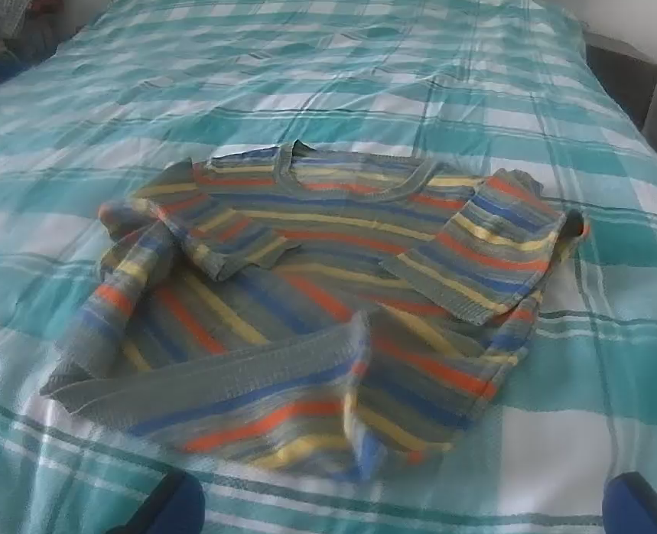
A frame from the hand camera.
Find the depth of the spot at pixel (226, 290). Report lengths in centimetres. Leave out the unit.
35.8
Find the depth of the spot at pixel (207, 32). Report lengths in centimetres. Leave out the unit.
126.1
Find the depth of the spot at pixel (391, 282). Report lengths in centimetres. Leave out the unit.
35.5
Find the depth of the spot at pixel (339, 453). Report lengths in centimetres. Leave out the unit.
24.0
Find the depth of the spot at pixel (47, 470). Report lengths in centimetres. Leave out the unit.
25.2
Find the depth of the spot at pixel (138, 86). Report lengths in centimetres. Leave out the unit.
85.6
